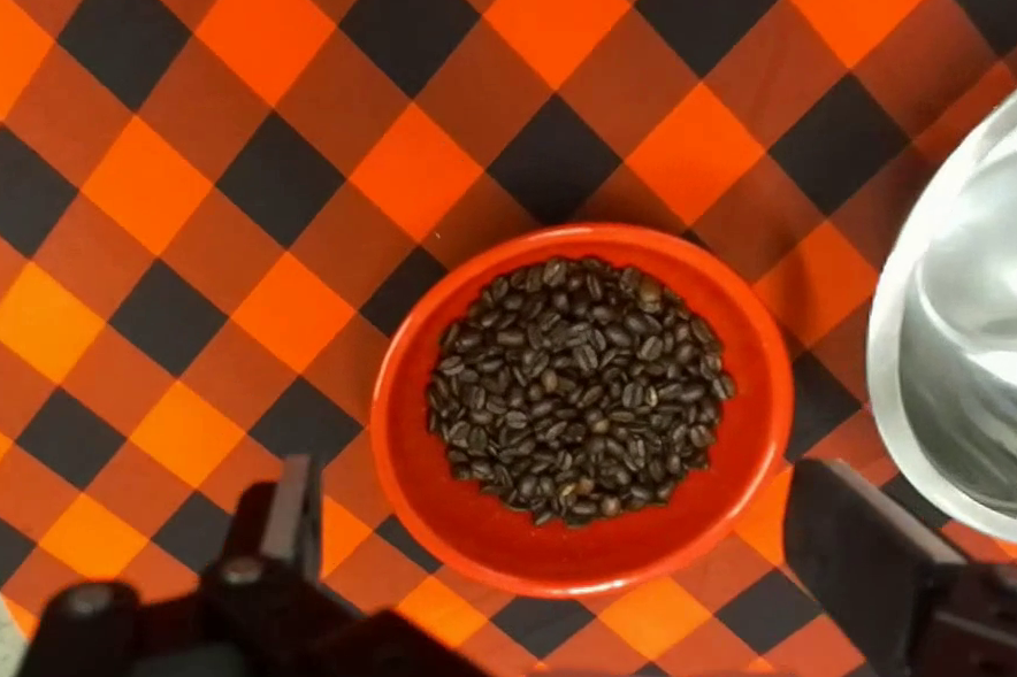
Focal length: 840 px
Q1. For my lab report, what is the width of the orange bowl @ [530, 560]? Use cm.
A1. Approx. 16.0 cm.

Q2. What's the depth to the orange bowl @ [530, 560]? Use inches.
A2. Approx. 14.5 in.

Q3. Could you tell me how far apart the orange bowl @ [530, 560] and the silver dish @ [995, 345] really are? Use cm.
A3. Approx. 21.4 cm.

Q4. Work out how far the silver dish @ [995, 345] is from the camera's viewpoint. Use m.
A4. Approx. 0.353 m.

